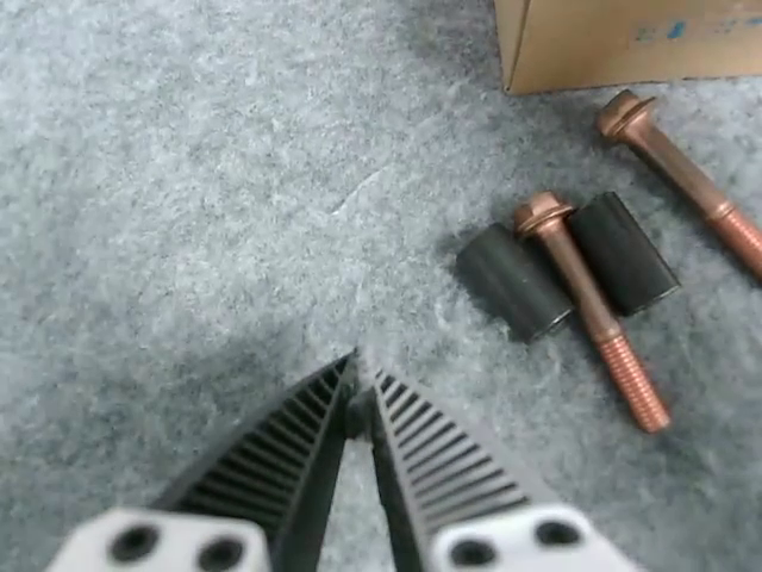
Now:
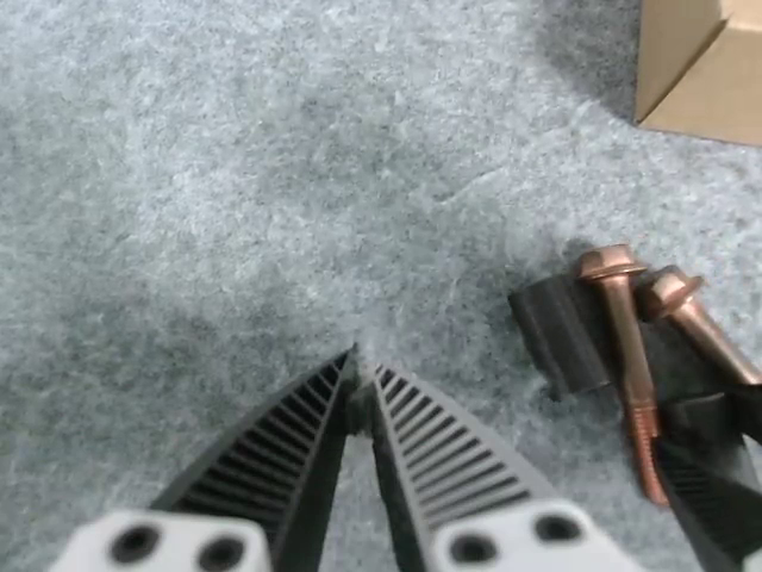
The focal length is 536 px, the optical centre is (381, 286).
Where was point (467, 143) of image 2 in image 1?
[349, 151]
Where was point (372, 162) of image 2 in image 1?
[263, 191]
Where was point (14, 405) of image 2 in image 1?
out of view
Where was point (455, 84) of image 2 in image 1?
[328, 97]
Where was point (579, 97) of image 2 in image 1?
[448, 80]
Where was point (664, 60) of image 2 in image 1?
[509, 25]
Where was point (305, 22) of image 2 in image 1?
[178, 75]
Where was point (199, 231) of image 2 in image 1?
[112, 296]
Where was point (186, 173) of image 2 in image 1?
[91, 244]
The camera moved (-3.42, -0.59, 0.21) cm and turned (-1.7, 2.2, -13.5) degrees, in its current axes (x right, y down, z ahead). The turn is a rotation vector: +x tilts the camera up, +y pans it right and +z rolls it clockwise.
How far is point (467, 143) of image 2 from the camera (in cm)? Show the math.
In image 1: (349, 151)
Lens distortion: small
Without the rotation = (349, 151) rotated by (1.7, -2.2, 13.5) degrees = (363, 128)
Shift in x = 363 - 467 = -104 px
Pixels from centre = 363 - 381 = -18 px
Depth = (focal length * move right - pixels from centre * move ahead) / shift = (536 * (-3.42) - (-18) * 0.21) / (-104) = (-1833.12 - (-3.78)) / (-104) = -1829.34 / (-104) = 17.6 cm
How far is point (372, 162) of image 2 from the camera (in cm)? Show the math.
In image 1: (263, 191)
Lens distortion: small
Without the rotation = (263, 191) rotated by (1.7, -2.2, 13.5) degrees = (268, 146)
Shift in x = 268 - 372 = -104 px
Pixels from centre = 268 - 381 = -113 px
Depth = (focal length * move right - pixels from centre * move ahead) / shift = (536 * (-3.42) - (-113) * 0.21) / (-104) = (-1833.12 - (-23.73)) / (-104) = -1809.39 / (-104) = 17.4 cm
